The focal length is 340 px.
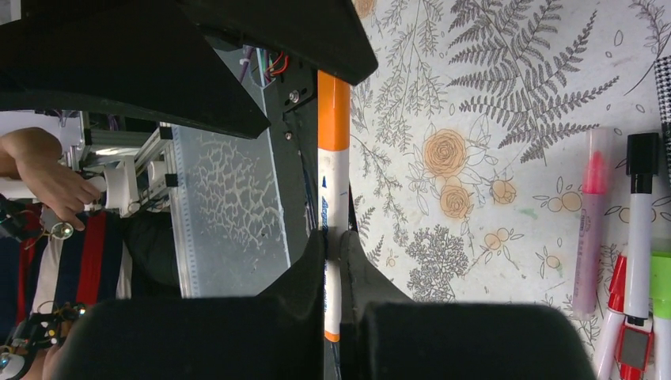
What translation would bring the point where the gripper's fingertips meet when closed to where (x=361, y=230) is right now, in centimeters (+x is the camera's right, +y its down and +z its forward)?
(2.4, 2.0, 21.0)

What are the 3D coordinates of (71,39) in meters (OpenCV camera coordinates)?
(-0.089, -0.051, 0.113)

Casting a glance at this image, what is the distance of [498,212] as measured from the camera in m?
0.256

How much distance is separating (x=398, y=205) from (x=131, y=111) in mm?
241

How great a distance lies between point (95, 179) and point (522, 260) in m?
1.040

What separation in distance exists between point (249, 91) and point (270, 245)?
227 millimetres

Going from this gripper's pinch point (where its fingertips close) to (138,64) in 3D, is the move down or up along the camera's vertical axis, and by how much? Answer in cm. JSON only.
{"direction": "up", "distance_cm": 6.6}

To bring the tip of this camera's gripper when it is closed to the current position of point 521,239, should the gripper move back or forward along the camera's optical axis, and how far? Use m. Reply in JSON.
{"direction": "forward", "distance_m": 0.096}

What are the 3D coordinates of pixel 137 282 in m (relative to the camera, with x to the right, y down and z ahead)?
(-0.562, 0.247, 0.947)

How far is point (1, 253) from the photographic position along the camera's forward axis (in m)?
0.814

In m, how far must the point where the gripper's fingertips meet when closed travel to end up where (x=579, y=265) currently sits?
0.167

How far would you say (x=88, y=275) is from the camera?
907 millimetres

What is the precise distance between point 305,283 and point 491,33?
0.248 metres

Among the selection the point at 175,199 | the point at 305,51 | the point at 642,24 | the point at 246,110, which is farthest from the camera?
the point at 175,199

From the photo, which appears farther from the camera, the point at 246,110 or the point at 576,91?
the point at 576,91

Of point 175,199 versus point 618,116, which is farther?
point 175,199

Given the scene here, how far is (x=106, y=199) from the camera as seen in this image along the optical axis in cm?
92.0

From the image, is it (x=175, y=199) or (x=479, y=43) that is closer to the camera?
(x=479, y=43)

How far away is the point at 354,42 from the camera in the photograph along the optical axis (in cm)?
10.3

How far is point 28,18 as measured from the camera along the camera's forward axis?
0.108 metres

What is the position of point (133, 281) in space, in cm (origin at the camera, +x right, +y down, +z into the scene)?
(-57.1, 24.3, 94.3)

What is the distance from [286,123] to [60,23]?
1.079ft

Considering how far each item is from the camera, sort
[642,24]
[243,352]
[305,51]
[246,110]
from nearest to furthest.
1. [243,352]
2. [305,51]
3. [246,110]
4. [642,24]

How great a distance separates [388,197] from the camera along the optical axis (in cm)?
33.1

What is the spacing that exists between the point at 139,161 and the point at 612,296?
3.219ft

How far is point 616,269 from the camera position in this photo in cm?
19.8

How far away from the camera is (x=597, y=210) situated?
20.4 centimetres
